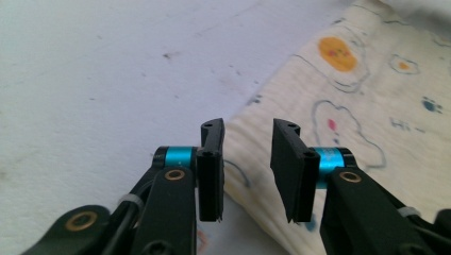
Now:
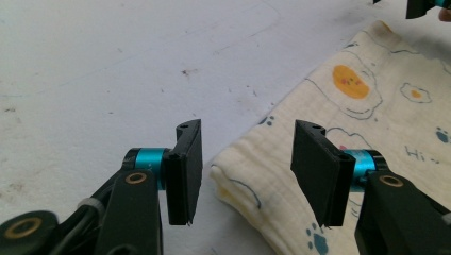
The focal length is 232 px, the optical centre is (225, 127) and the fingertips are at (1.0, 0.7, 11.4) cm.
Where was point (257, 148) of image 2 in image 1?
[247, 123]
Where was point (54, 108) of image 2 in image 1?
[34, 97]
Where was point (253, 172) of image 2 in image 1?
[242, 150]
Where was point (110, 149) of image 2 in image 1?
[92, 134]
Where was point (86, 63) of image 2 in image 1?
[65, 51]
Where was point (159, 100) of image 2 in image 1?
[140, 84]
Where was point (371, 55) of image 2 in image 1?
[363, 24]
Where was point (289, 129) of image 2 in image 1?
[278, 102]
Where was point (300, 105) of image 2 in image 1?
[288, 79]
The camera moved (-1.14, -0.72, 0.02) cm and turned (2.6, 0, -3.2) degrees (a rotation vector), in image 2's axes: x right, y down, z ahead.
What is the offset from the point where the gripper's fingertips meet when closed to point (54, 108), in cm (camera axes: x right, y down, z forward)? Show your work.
Match in image 1: (34, 97)
Lens distortion: small
With the camera's turn undone = (34, 97) rotated by (-2.6, 0, 3.2) degrees = (37, 97)
Disparity in x = 37 - 54 = -17 px
Pixels from centre = 37 - 225 = -188 px
Depth = (focal length × move right - pixels from centre × move ahead) / disparity = (232 × (-1.14) - (-188) × 0.02) / (-17) = (-264.48 - (-3.76)) / (-17) = -260.72 / (-17) = 15.3 cm
Right of the camera = (x - centre x) × depth / focal length = (54 - 225) × 15.3 / 232 = -11.3 cm
Down from the camera = (y - centre y) × depth / focal length = (108 - 127) × 15.3 / 232 = -1.3 cm
From the fingertips = (right, down, depth) - fingertips = (-11.3, -1.3, 15.3) - (1.0, 0.7, 11.4) = (-12.3, -2.0, 3.9) cm
Would the fingertips close on that exact spot? no
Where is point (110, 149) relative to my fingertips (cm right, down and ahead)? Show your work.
Match in image 1: (92, 134)
Lens distortion: small
With the camera's turn undone = (92, 134) rotated by (-2.6, 0, 3.2) degrees = (91, 137)
Disparity in x = 91 - 110 = -19 px
Pixels from centre = 91 - 225 = -134 px
Depth = (focal length × move right - pixels from centre × move ahead) / disparity = (232 × (-1.14) - (-134) × 0.02) / (-19) = (-264.48 - (-2.68)) / (-19) = -261.8 / (-19) = 13.8 cm
Right of the camera = (x - centre x) × depth / focal length = (110 - 225) × 13.8 / 232 = -6.8 cm
Down from the camera = (y - centre y) × depth / focal length = (149 - 127) × 13.8 / 232 = 1.3 cm
From the fingertips = (right, down, depth) - fingertips = (-6.8, 1.3, 13.8) - (1.0, 0.7, 11.4) = (-7.8, 0.6, 2.4) cm
Would the fingertips close on that exact spot? no
